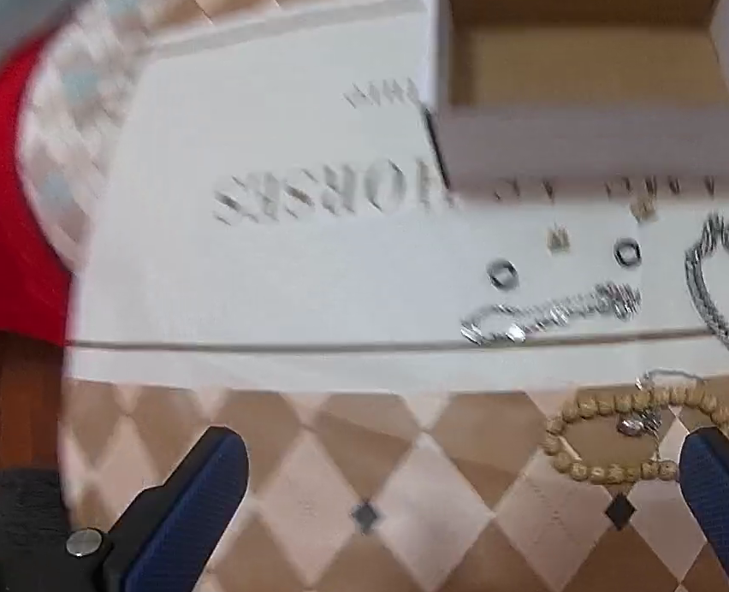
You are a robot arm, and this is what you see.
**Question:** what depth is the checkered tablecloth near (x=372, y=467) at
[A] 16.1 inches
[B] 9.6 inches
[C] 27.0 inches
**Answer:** [B]

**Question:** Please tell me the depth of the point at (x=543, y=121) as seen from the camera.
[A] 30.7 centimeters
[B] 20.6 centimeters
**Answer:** [B]

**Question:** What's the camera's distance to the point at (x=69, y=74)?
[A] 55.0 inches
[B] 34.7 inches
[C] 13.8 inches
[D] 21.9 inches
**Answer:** [C]

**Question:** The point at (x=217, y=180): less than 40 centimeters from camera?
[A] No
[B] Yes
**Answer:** [B]

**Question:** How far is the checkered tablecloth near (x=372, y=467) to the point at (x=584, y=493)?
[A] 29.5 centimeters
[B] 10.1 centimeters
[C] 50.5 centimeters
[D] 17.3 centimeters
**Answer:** [B]

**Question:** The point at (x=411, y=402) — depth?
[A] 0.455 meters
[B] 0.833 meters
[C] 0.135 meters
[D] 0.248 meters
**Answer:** [D]

